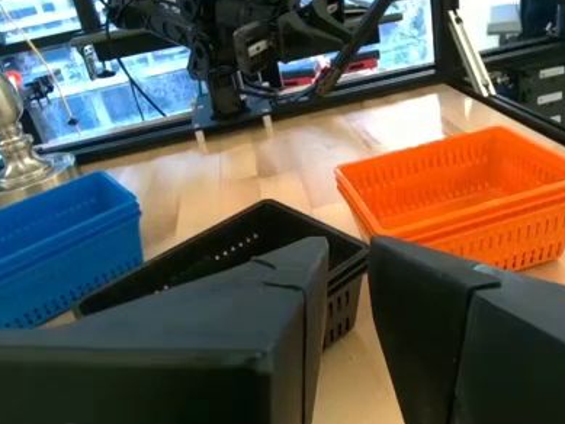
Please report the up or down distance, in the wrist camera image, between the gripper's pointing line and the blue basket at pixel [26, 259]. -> A correction of 0.127 m down.
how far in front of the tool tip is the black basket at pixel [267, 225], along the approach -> Approximately 0.223 m.
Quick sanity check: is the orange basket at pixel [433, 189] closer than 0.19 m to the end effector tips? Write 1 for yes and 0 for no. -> 0
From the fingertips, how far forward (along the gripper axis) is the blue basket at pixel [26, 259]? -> Around 0.219 m forward.
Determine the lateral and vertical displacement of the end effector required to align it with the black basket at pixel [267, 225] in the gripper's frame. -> To center the black basket at pixel [267, 225] on the tool axis, the gripper moves 0.040 m to the left and 0.099 m down.
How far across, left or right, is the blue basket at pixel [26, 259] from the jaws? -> Just about 0.226 m to the left.
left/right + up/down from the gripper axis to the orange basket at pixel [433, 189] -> It's 0.104 m to the right and 0.100 m down.
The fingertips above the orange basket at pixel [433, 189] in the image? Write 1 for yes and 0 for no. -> 0.
